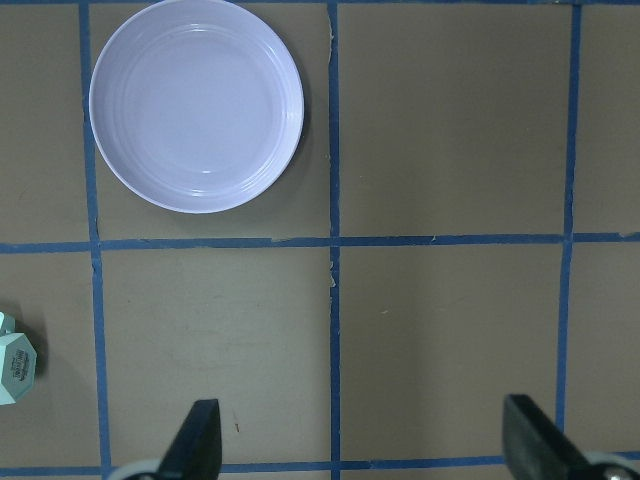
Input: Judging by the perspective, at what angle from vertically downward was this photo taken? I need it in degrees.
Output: 5 degrees
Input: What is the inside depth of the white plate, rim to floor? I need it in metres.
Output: 0.015 metres
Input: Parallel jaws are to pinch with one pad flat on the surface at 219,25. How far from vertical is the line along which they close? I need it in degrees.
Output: 21 degrees
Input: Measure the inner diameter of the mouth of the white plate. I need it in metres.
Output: 0.184 metres
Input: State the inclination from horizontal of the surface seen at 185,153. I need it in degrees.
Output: 3 degrees
